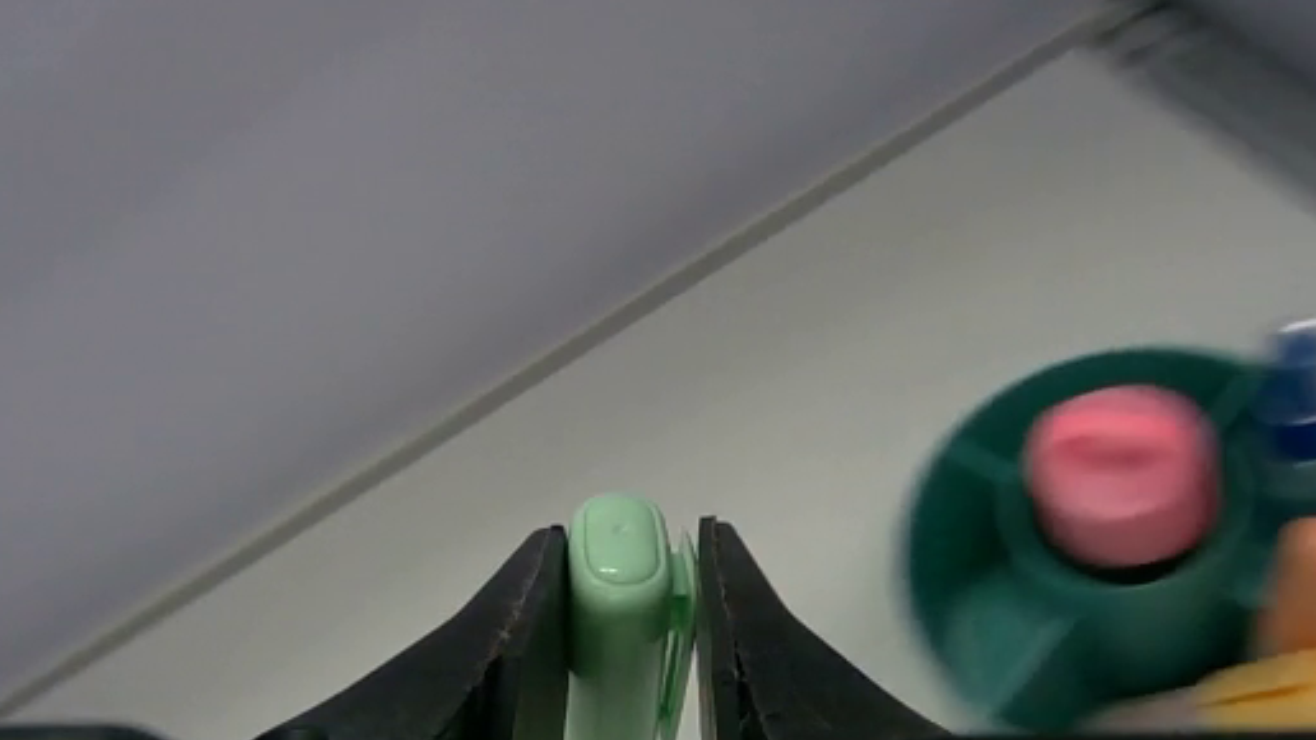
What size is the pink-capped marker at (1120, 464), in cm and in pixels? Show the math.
Real span ≈ 5.0 cm
Edges: (1110, 388), (1135, 567)
Span in pixels = √((1135 - 1110)² + (567 - 388)²) = 181 px
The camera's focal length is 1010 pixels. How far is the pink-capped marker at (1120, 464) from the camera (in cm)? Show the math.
Depth = focal length · real span / span in pixels = 1010 · 5.0 / 181 = 27.9 cm
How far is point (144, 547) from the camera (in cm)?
67.2
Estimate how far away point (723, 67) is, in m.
0.575
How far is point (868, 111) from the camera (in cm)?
62.3
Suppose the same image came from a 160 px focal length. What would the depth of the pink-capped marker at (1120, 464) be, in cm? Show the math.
Depth = focal length · real span / span in pixels = 160 · 5.0 / 181 = 4.4 cm
